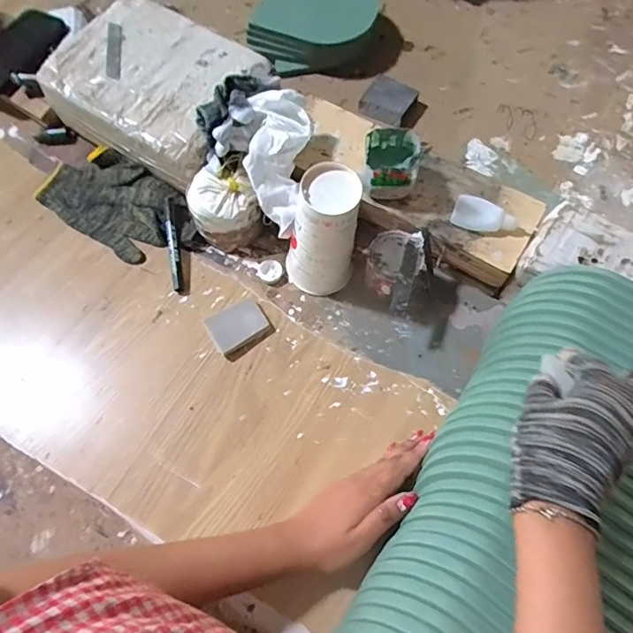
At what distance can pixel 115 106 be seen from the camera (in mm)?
617

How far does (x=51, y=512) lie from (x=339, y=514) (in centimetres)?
30.8

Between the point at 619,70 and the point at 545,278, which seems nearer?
the point at 545,278

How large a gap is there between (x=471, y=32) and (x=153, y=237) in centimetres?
59.0

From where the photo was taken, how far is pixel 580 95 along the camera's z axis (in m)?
0.740

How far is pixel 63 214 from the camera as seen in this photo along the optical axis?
669mm

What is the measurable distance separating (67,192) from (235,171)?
0.258 meters

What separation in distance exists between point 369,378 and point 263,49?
51.8 centimetres

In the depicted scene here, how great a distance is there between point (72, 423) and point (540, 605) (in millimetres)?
490

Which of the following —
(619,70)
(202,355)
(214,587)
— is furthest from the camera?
(619,70)

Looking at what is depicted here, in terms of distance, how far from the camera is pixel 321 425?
570mm

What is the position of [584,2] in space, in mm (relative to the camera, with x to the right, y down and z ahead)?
(430, -504, 802)

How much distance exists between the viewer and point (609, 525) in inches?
15.88

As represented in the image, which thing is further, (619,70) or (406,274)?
(619,70)

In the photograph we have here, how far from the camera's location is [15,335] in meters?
0.618

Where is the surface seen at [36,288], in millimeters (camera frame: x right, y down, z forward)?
(-364, -36, 650)

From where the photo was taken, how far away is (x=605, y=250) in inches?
21.40

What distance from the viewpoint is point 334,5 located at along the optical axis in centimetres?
72.5

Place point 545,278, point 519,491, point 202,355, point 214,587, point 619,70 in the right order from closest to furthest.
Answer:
point 519,491 < point 214,587 < point 545,278 < point 202,355 < point 619,70

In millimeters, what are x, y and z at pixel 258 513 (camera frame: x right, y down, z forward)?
(-61, 207, 525)

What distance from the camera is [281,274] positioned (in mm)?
646

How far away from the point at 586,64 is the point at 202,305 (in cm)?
67.7

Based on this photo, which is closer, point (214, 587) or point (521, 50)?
point (214, 587)
